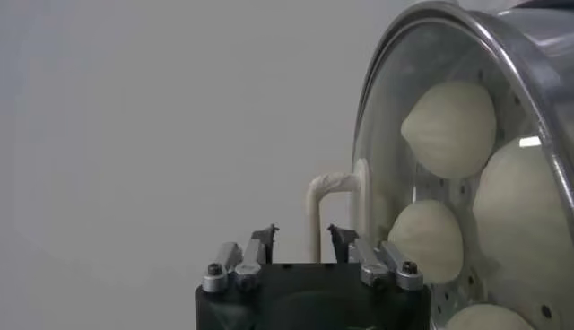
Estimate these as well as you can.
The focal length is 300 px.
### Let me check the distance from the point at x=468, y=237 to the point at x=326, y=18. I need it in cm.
Close to 42 centimeters.

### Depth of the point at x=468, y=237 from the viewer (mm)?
Estimated at 253 millimeters.

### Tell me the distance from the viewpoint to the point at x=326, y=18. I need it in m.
The camera is 0.51 meters from the point at x=326, y=18.

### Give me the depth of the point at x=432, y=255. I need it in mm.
That's 252 millimeters.

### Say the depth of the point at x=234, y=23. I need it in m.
Approximately 0.51 meters.

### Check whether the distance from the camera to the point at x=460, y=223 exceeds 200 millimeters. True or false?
true

